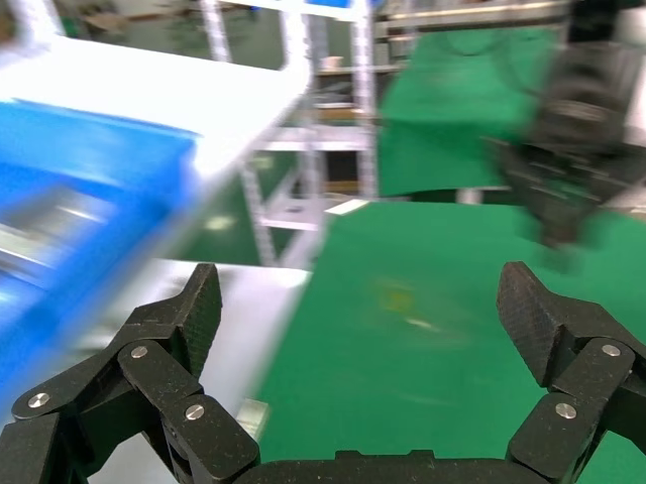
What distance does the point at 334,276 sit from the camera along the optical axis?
2.422ft

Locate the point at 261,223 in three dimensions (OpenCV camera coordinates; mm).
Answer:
(-254, -78, 1845)

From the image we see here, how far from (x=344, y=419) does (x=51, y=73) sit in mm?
768

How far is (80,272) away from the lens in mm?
324

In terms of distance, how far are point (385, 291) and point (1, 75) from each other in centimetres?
75.7

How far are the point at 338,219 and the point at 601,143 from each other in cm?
59.4

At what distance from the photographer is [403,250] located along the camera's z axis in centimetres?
77.7

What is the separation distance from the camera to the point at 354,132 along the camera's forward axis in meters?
1.604

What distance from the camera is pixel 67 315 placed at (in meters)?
0.319

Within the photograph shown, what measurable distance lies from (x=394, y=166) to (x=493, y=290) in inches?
33.58

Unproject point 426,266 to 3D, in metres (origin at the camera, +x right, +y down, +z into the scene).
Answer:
(0.174, 0.042, 0.736)

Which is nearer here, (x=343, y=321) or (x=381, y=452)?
(x=381, y=452)

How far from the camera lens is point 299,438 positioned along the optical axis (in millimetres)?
509

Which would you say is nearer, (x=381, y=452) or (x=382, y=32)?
(x=381, y=452)

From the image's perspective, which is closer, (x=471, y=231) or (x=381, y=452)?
(x=381, y=452)

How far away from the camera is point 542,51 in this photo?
1.737 meters

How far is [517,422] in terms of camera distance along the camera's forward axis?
497 mm
